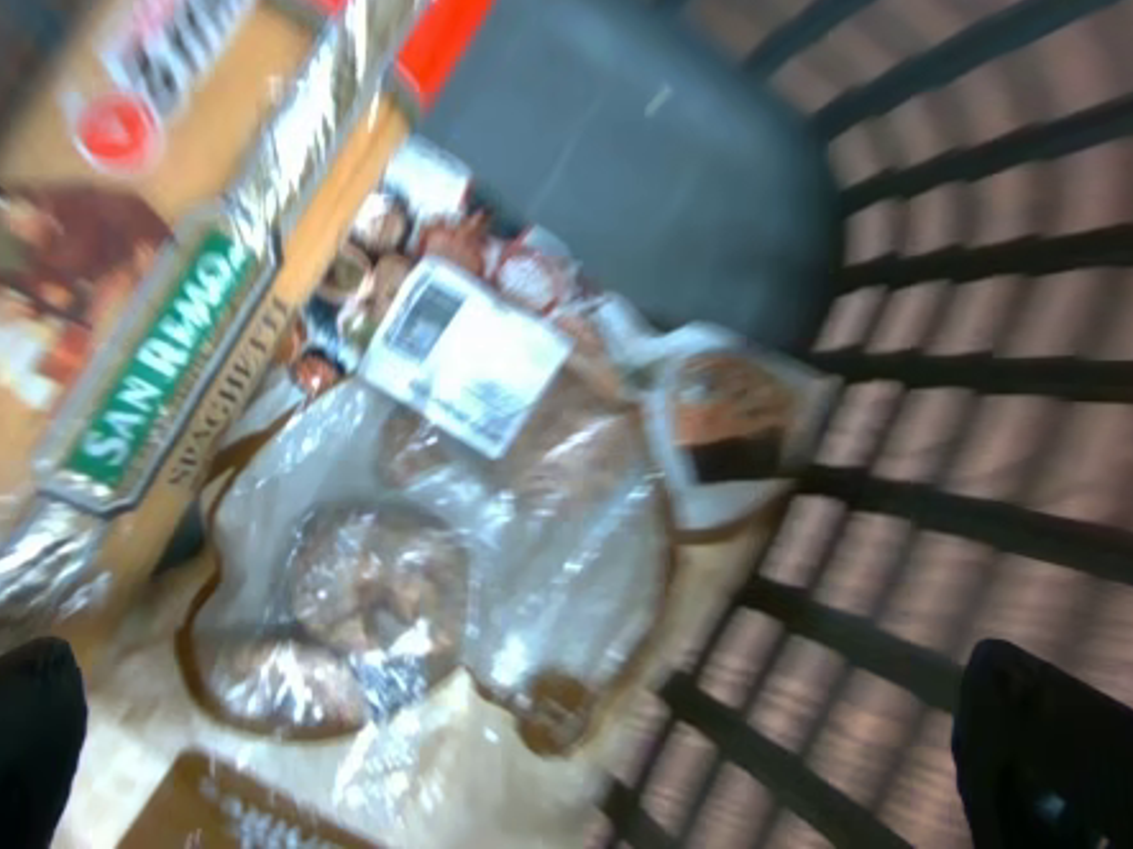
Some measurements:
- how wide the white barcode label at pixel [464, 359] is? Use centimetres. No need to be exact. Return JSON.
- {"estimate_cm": 5}
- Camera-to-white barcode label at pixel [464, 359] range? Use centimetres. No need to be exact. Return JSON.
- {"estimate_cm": 24}
